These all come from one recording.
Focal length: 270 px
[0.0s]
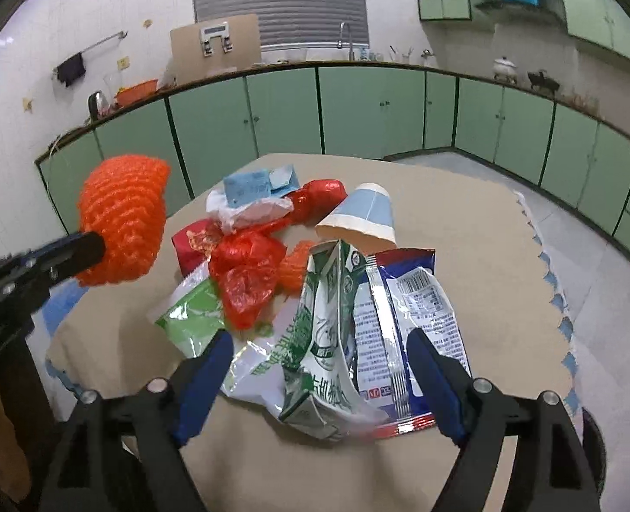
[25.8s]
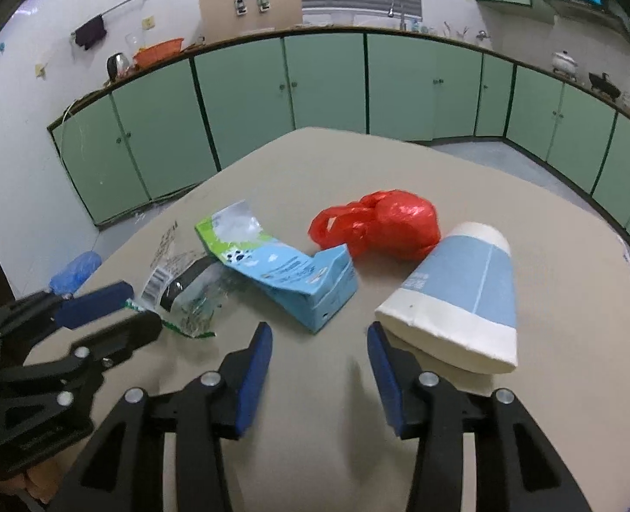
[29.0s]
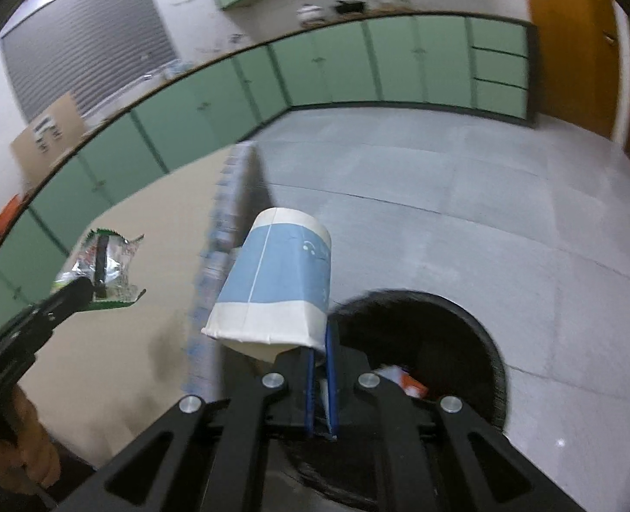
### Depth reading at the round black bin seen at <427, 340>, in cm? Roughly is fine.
43cm

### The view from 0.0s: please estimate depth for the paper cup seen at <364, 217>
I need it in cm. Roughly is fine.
26cm

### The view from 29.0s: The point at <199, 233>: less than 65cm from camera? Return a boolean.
true

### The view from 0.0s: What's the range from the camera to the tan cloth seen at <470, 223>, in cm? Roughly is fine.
31cm

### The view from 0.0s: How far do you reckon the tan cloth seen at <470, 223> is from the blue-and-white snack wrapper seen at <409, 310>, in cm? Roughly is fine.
20cm

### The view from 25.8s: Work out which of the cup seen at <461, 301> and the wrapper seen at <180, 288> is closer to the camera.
the cup

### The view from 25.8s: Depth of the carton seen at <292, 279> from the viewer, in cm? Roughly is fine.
15cm

